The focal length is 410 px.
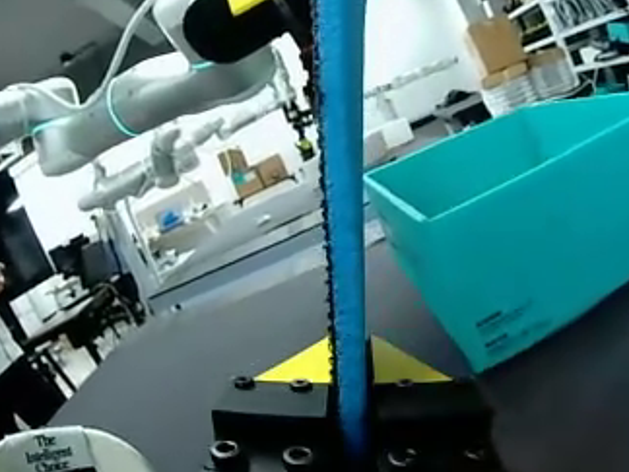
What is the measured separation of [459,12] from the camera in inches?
164.51

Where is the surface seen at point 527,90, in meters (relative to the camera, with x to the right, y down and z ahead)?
(1.368, -0.923, 2.258)

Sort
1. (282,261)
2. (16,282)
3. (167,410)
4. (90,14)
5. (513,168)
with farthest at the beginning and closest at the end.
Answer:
(90,14) > (16,282) > (282,261) > (513,168) > (167,410)

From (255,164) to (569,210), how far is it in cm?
438.5

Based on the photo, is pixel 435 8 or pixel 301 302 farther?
pixel 435 8

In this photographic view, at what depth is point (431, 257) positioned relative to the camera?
0.923 feet

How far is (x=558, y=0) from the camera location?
2710 millimetres

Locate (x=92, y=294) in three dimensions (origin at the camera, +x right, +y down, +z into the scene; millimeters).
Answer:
(-1202, 340, 1964)

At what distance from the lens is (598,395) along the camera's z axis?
205 mm

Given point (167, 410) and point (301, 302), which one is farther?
point (301, 302)

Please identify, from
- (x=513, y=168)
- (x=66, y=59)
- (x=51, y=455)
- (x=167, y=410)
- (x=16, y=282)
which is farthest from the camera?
(x=66, y=59)

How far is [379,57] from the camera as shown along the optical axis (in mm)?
4416

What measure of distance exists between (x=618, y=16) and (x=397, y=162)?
2990mm

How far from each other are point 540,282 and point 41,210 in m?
6.134

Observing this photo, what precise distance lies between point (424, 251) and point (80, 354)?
518.5cm

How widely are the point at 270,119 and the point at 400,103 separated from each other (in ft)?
4.976

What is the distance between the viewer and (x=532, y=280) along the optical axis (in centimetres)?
27.5

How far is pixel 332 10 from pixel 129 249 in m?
2.214

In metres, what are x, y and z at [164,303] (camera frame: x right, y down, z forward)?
(-0.484, 0.225, 1.242)

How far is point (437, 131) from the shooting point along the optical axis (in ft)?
12.667

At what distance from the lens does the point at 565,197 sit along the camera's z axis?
25.9 centimetres

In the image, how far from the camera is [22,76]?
3937mm

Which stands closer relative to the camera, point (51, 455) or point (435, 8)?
point (51, 455)
